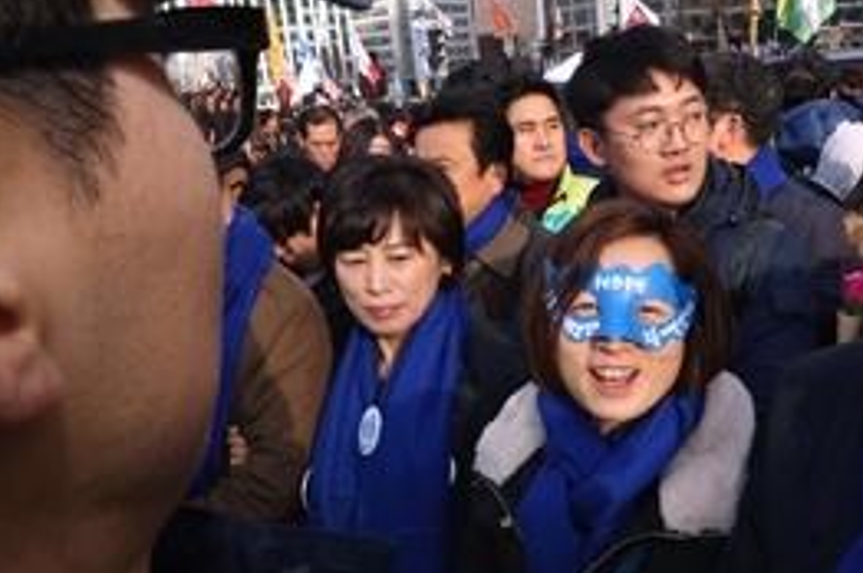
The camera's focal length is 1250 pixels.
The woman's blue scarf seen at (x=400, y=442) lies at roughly 7 feet from the camera.
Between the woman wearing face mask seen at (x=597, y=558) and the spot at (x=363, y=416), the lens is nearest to the woman wearing face mask seen at (x=597, y=558).
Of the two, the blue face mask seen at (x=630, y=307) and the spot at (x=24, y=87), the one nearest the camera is the spot at (x=24, y=87).
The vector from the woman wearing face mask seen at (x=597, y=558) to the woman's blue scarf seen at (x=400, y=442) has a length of 2 feet.
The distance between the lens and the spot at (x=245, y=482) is 7 feet.
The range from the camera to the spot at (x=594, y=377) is 5 feet.
